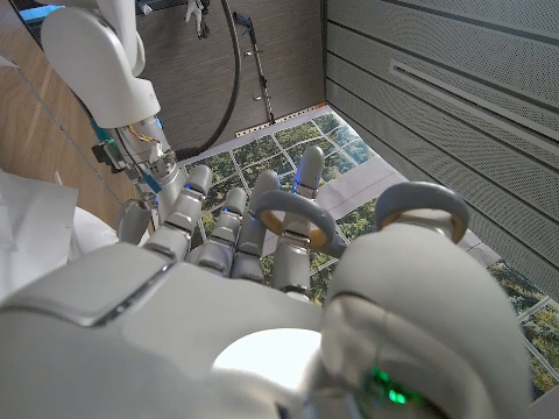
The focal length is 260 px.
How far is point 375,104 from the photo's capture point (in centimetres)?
190.6

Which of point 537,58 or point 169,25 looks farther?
point 169,25

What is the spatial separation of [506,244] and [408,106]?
94.2 centimetres

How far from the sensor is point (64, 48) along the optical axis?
26.6 centimetres

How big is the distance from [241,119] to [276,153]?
3.962 ft

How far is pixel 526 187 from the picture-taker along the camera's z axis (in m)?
1.18

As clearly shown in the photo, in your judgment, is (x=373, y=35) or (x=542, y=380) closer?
(x=542, y=380)

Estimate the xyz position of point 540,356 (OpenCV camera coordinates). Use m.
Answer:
(0.562, 0.293, 0.521)

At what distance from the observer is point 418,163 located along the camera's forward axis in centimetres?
172.5

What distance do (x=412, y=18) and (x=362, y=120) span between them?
0.74m

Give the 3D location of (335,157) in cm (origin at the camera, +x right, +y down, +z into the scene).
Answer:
(22.4, -18.6, 101.0)

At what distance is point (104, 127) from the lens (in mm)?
321

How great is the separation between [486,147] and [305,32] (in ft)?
4.89

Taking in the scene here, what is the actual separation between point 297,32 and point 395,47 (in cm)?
78.0

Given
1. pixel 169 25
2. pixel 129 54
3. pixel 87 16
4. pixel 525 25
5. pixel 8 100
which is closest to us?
pixel 87 16

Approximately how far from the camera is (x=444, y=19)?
127.8 cm

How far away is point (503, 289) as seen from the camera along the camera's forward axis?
1.970 feet

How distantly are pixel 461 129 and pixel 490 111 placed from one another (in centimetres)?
16.6

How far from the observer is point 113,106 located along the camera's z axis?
11.85 inches

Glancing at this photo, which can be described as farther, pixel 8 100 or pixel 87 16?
pixel 8 100

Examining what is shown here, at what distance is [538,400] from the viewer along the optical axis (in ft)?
1.60

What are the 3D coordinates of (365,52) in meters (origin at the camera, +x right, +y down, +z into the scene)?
(0.610, -1.018, 1.834)

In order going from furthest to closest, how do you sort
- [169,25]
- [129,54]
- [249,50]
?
[249,50] > [169,25] > [129,54]
